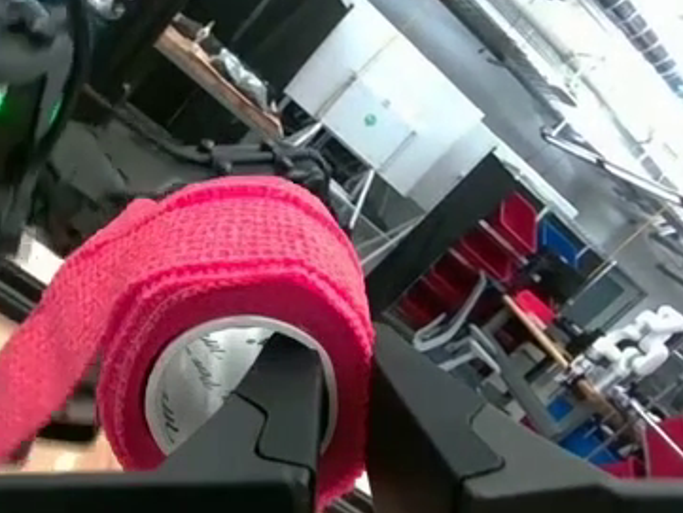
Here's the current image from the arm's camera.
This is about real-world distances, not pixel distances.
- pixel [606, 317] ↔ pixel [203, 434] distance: 5.5 m
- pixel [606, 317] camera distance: 5.2 m
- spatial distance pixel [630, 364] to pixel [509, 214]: 1.7 m
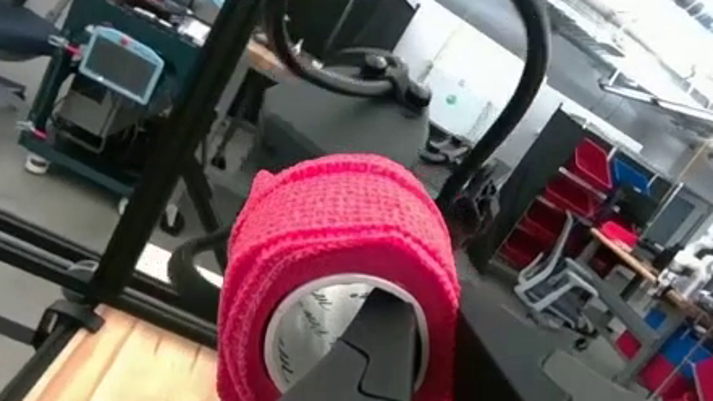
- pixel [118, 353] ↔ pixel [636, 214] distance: 4.6 m
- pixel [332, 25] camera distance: 4.1 m
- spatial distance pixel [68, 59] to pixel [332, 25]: 2.2 m
